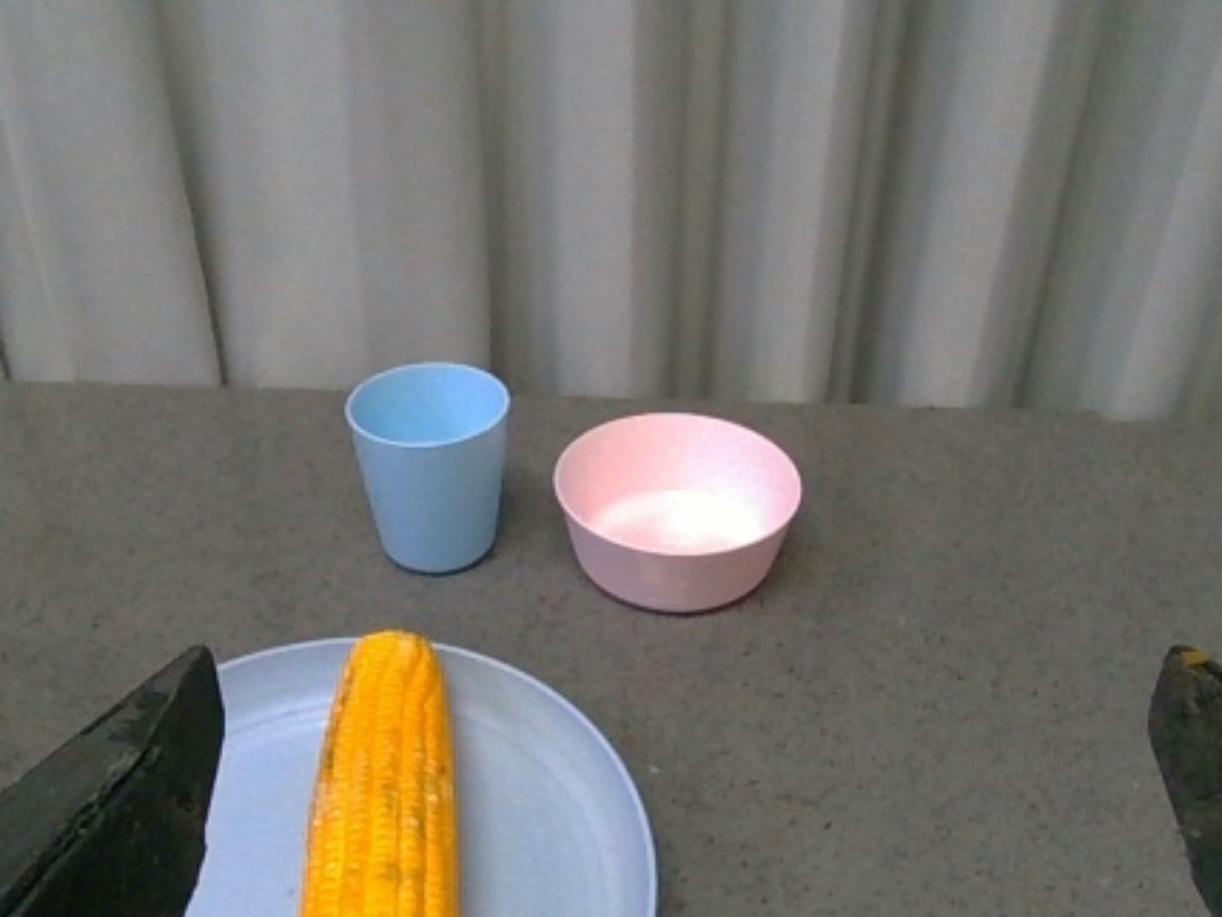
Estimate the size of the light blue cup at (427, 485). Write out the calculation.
True size: about 10.7 cm
Opposite edges: (427, 363), (427, 570)
Size in pixels = 570 - 363 = 207 px
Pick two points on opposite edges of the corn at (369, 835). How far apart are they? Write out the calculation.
True size: about 4.8 cm
Opposite edges: (309, 835), (457, 835)
Size in pixels = 457 - 309 = 148 px
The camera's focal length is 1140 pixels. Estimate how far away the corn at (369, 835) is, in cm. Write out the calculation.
Distance = focal length * true size / size in pixels = 1140 * 4.8 / 148 = 37.0 cm
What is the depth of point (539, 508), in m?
0.61
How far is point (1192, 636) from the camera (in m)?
0.52
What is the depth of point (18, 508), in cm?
61.2
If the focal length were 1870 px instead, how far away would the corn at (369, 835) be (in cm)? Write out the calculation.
Distance = focal length * true size / size in pixels = 1870 * 4.8 / 148 = 60.6 cm
